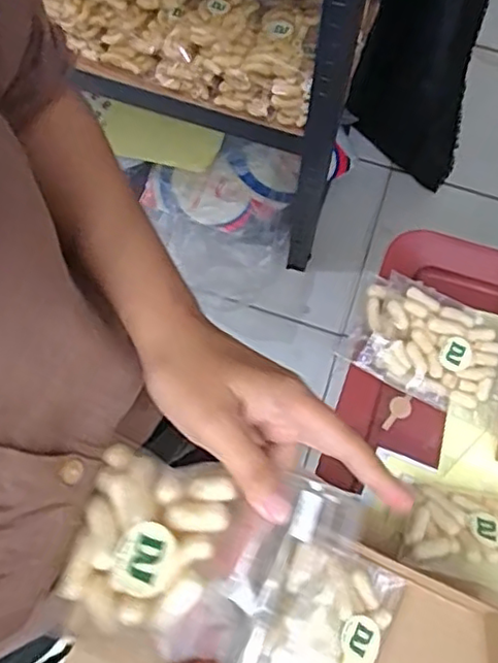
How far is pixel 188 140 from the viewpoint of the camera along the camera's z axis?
1.309 metres

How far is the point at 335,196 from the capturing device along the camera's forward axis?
4.879ft

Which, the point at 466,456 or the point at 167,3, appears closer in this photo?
the point at 466,456

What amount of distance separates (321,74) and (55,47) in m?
0.466

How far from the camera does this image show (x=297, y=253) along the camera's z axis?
1354 millimetres

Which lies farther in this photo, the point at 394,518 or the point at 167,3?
the point at 167,3

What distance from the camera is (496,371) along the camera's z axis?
58.6 centimetres

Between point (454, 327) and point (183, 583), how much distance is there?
37.4 cm

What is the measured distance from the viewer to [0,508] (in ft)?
0.927

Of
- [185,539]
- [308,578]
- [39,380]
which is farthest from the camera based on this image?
[308,578]

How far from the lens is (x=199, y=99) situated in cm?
89.4

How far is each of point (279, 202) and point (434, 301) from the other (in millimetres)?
735

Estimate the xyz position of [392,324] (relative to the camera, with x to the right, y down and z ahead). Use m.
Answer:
(0.129, -0.008, 0.585)

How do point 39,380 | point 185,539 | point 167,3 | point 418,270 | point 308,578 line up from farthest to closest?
point 167,3, point 418,270, point 308,578, point 185,539, point 39,380

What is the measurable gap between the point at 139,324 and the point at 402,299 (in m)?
0.332

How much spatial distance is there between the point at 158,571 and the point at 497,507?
35.2cm

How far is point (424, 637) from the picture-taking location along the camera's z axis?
509 millimetres

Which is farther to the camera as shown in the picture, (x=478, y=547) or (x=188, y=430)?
(x=478, y=547)

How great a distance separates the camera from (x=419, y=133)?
131.5 centimetres

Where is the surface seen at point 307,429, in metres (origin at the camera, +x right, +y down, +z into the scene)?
(0.026, 0.043, 0.298)

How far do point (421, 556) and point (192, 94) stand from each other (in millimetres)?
673

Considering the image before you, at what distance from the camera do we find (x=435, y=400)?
1.911 ft

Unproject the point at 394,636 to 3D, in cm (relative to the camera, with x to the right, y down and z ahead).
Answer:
(10.7, 22.2, 50.9)
